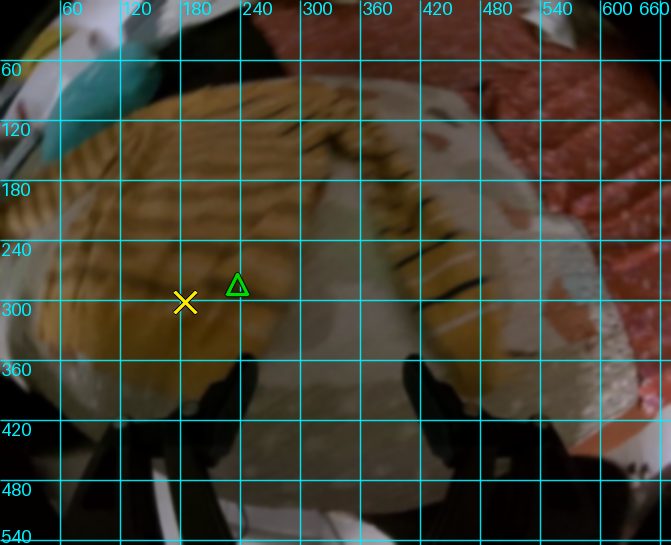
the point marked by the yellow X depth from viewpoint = 16.2 cm
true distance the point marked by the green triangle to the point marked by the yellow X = 4.3 cm
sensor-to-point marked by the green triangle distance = 16.6 cm
